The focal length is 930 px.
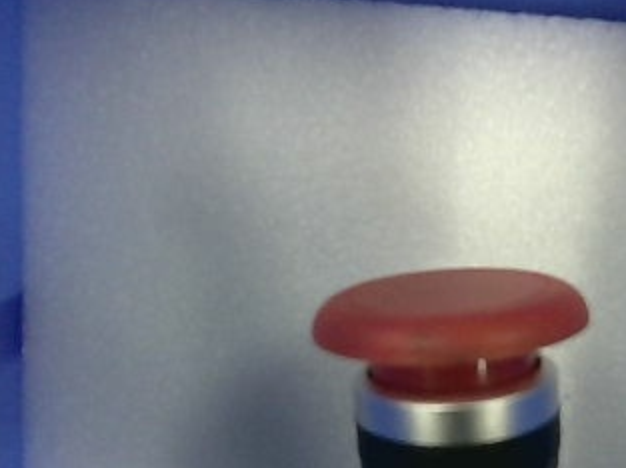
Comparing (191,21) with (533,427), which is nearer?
(533,427)

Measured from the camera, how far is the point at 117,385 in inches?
6.58

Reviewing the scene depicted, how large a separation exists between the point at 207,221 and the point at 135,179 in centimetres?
1.4

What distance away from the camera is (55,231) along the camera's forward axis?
164 mm

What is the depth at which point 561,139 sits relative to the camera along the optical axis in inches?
6.16

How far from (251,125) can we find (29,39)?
0.038 metres

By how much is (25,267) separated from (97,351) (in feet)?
0.062

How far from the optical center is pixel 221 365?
16.5cm

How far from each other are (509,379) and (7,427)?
8.7cm

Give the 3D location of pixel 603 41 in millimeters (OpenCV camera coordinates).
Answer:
(48, -32, 154)

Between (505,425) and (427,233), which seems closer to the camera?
(505,425)

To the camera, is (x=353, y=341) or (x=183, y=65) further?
(x=183, y=65)

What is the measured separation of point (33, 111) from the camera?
0.529ft

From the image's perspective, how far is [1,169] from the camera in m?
0.154

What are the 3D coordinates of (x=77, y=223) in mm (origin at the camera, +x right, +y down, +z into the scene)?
(-40, -2, 164)

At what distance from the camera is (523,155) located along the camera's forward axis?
0.157m

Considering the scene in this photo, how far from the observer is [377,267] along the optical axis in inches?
6.35

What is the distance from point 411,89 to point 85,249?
0.204 feet

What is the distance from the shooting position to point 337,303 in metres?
0.144

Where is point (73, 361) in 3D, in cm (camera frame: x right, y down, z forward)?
(-4.2, 2.2, 16.7)

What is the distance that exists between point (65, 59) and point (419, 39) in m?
0.059
